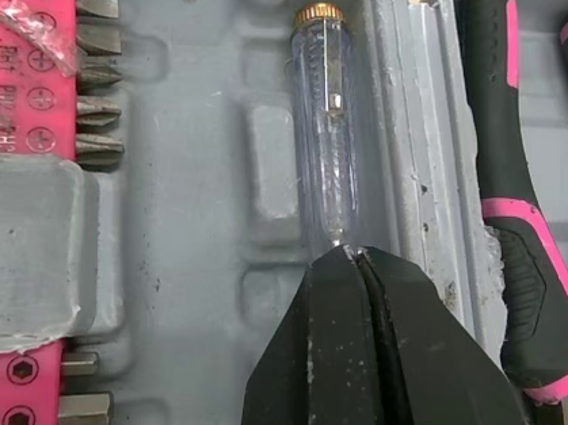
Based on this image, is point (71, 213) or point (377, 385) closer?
point (377, 385)

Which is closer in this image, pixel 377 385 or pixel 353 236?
pixel 377 385

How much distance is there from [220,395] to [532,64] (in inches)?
4.43

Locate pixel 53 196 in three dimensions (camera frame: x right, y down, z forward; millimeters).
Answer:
(-40, -3, 95)

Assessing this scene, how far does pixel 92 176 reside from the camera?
0.099 m

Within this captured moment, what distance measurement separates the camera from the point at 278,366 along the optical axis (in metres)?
0.067

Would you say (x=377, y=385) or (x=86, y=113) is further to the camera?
(x=86, y=113)

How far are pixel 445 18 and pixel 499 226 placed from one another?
5.0 centimetres

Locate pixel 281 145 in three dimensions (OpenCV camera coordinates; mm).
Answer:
(0, -14, 111)

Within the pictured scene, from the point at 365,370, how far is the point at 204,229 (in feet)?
0.169

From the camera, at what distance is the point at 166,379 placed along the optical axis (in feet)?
0.313

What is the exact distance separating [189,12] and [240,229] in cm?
4.9

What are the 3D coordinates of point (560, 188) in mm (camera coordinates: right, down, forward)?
(67, -6, 124)

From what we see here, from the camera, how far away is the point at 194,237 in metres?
0.103

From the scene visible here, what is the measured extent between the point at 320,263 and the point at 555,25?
0.338ft

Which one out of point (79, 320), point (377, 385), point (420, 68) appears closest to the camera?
point (377, 385)

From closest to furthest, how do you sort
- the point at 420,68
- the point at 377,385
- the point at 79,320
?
the point at 377,385 → the point at 79,320 → the point at 420,68

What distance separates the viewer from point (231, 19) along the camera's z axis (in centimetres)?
11.7

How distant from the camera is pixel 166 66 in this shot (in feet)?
0.365

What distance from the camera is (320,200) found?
10.9cm

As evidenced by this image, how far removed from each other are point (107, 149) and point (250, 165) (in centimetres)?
2.7

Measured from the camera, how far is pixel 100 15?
4.34 inches

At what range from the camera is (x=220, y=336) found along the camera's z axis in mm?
99
